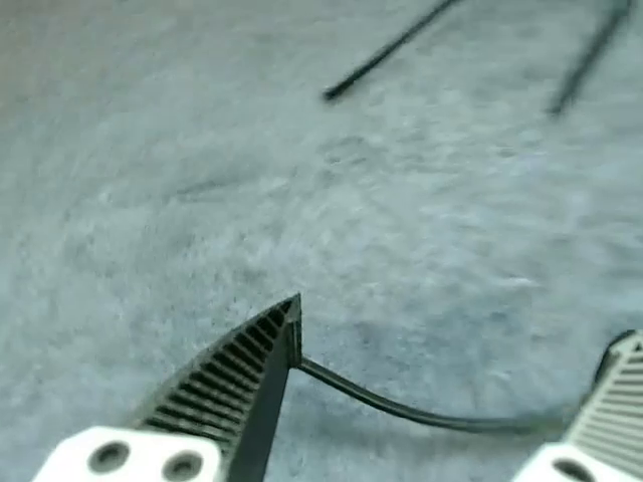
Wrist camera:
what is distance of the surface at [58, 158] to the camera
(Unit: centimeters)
The surface at [58, 158] sits about 25.0 centimeters away.
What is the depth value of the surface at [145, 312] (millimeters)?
Somewhere near 197 millimeters.
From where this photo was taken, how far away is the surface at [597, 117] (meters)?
The surface at [597, 117] sits about 0.161 meters away.
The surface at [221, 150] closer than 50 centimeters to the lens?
yes
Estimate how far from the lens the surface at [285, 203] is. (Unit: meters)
Depth: 0.191 meters.
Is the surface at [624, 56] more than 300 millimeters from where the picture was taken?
no
